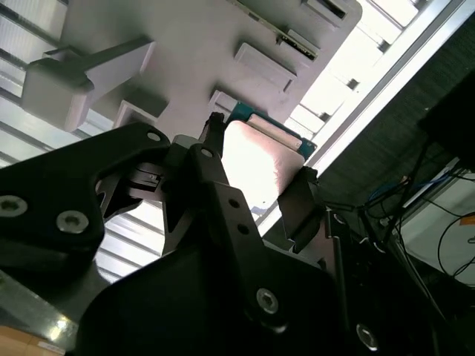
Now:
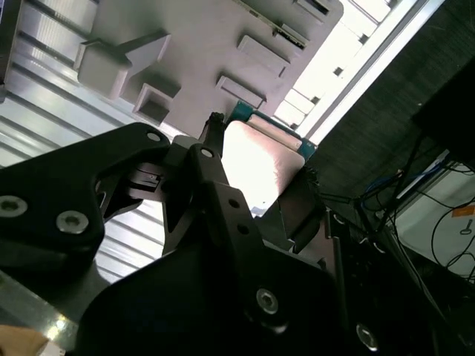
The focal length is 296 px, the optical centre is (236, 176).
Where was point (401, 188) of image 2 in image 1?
[407, 196]
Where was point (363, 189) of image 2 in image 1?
[367, 196]
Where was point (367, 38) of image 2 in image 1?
[389, 45]
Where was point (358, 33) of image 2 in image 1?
[378, 40]
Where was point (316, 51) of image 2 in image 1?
[328, 61]
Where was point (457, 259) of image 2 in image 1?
[464, 269]
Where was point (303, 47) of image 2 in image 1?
[314, 57]
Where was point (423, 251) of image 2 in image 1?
[429, 260]
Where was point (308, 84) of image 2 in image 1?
[317, 99]
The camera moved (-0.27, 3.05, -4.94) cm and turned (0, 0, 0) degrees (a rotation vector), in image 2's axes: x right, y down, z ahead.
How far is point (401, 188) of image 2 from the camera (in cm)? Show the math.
In image 1: (407, 196)
Lens distortion: small
Without the rotation = (407, 196) rotated by (0, 0, 0) degrees = (407, 196)
Parallax in y = 196 - 188 = 8 px, too small to triangulate
Estimated depth ~ 112.8 cm
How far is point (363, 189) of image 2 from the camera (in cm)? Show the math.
In image 1: (367, 196)
Lens distortion: small
Without the rotation = (367, 196) rotated by (0, 0, 0) degrees = (367, 196)
Parallax in y = 196 - 189 = 7 px, too small to triangulate
Estimated depth ~ 138.4 cm
